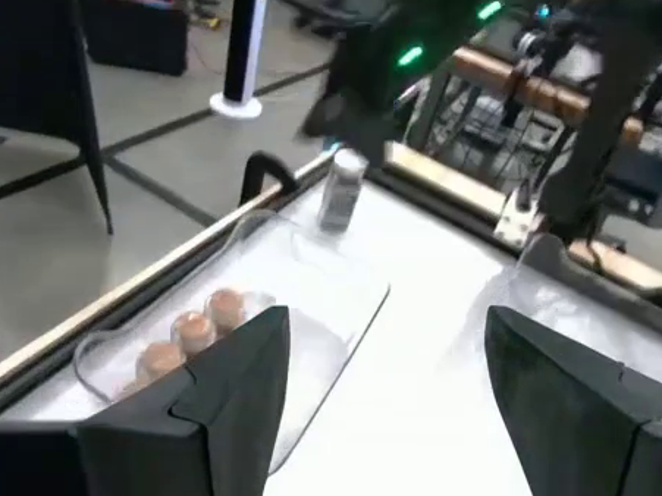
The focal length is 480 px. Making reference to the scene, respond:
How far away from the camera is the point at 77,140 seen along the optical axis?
1891 mm

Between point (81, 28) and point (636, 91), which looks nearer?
point (636, 91)

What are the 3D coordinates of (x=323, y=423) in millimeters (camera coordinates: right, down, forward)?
(-7, 170, 459)

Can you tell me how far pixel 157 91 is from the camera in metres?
2.806

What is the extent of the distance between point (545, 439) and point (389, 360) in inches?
18.40

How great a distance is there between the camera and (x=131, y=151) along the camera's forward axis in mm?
2286

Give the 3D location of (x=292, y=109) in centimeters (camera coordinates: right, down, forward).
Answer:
(-24.1, -88.5, 304.4)

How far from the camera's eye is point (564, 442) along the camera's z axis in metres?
0.074

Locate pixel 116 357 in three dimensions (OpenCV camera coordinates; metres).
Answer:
(-0.206, 0.106, 0.465)

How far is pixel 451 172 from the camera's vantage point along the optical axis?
900 mm

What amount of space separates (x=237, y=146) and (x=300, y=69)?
1.319 metres

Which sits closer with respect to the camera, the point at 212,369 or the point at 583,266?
the point at 212,369

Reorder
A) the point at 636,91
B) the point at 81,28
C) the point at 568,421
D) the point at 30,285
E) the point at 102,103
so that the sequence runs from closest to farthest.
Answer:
1. the point at 568,421
2. the point at 636,91
3. the point at 81,28
4. the point at 30,285
5. the point at 102,103

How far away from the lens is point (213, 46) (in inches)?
136.68

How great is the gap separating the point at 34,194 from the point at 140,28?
53.98 inches

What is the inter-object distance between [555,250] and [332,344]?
0.392 metres

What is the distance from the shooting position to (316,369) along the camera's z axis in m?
0.505

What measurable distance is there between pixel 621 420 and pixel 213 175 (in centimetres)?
234.1

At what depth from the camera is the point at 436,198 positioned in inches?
31.72

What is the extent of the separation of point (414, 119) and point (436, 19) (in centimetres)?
177.5

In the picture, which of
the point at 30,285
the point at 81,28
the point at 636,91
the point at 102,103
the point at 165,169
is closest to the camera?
the point at 636,91

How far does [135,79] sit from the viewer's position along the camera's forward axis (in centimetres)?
284.3

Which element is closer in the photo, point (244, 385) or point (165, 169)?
point (244, 385)
